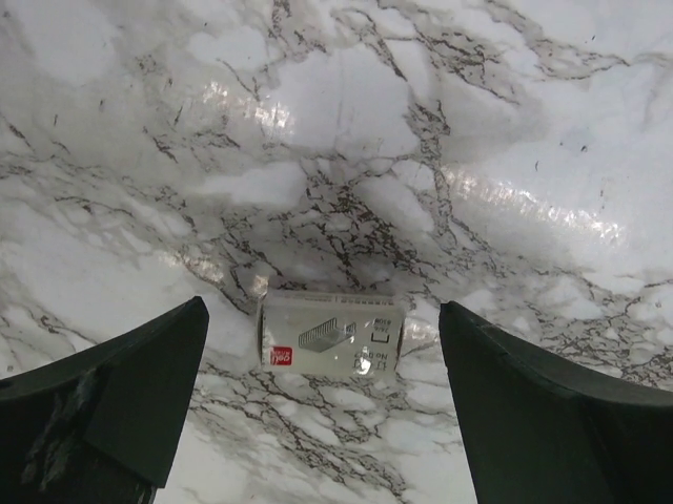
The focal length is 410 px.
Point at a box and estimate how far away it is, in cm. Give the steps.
Location: (311, 333)
Edge pixels: (258, 330), (400, 338)
Apparent size = √((400 − 258)² + (338 − 330)²) = 142 px
Actual size ≈ 5.6 cm
Depth = focal length × actual size / apparent size = 410 × 5.6 / 142 = 16.2 cm
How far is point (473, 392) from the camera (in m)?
0.11
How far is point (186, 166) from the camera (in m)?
0.16
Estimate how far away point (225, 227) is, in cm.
16.6
